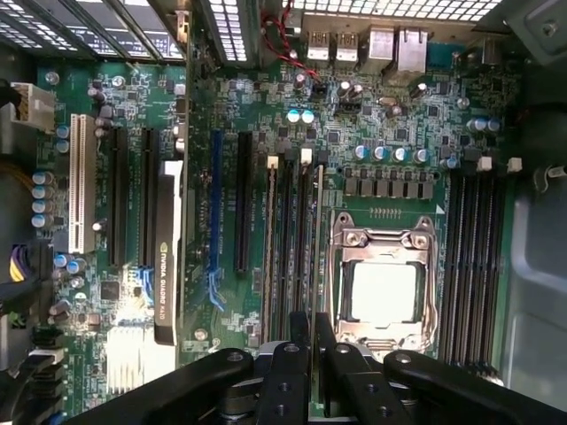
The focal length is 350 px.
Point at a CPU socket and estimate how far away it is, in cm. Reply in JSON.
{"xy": [386, 312], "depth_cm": 23.4}
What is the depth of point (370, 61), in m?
0.209
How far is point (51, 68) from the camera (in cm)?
22.2
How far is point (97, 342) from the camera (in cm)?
23.3
